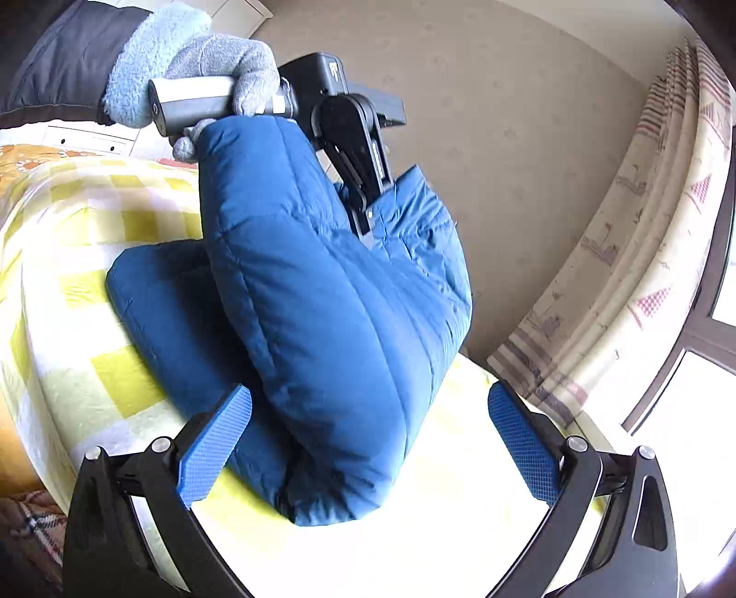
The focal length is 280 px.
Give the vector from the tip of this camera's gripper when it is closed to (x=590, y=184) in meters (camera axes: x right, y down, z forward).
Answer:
(0.874, -0.518, 0.673)

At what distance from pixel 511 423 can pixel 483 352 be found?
3.495 ft

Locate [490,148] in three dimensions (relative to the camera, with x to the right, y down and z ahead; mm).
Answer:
(450, -588, 882)

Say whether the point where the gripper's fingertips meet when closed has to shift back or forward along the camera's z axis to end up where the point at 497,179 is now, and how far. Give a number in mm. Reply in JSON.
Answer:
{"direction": "forward", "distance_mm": 785}

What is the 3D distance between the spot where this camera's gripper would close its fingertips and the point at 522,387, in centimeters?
56.9

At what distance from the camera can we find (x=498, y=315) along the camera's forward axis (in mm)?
1041

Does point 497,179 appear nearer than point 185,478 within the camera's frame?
No

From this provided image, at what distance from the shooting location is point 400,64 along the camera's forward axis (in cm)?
83.3

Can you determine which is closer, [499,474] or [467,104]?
[499,474]

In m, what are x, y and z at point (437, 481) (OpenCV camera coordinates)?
(0.062, 0.166, 0.225)

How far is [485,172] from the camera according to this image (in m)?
0.92

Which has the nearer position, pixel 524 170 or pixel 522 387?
pixel 522 387

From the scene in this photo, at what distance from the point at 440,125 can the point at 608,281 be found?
80.8cm

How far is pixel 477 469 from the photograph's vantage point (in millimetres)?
267

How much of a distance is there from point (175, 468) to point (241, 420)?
0.04 meters

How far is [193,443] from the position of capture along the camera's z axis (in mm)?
64

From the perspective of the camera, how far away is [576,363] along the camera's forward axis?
0.48m

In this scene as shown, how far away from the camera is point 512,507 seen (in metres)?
0.23

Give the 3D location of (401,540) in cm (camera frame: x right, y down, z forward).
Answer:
(2.2, 16.8, 15.1)

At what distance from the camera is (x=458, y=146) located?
910mm

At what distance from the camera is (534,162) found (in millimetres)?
849

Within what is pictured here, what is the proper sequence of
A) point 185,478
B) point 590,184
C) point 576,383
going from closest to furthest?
point 185,478
point 576,383
point 590,184

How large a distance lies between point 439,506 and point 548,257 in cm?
104.5

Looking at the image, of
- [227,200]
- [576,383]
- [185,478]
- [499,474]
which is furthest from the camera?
[576,383]

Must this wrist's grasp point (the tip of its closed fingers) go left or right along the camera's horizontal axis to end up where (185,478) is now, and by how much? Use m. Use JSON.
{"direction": "left", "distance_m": 0.050}

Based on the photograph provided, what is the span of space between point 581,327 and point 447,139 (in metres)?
0.81

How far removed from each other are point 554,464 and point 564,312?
0.61m
